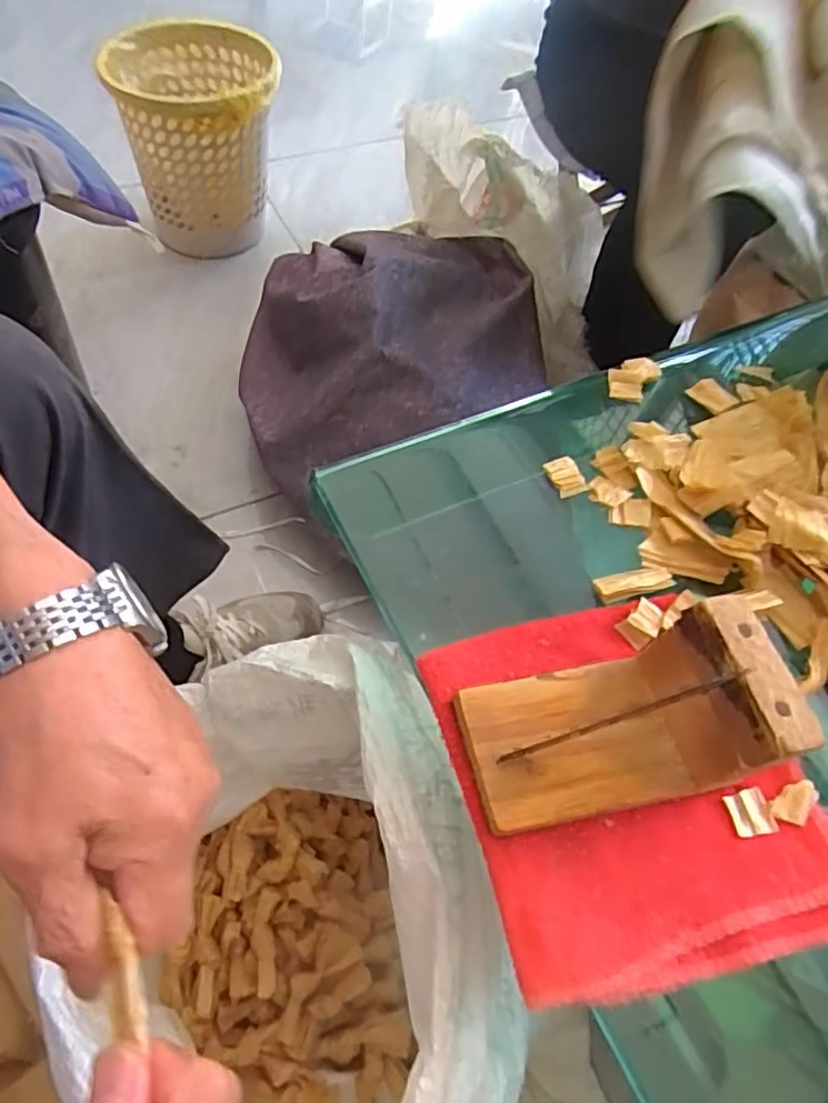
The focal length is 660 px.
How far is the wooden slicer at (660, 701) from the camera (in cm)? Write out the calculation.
Edge pixels: (475, 785), (789, 668)
Real size ≈ 13.4 cm
Size in the image = sqrt((789 - 475)^2 + (785 - 668)^2) = 335 px
Distance = focal length * real size / size in the image = 660 * 13.4 / 335 = 26.4 cm
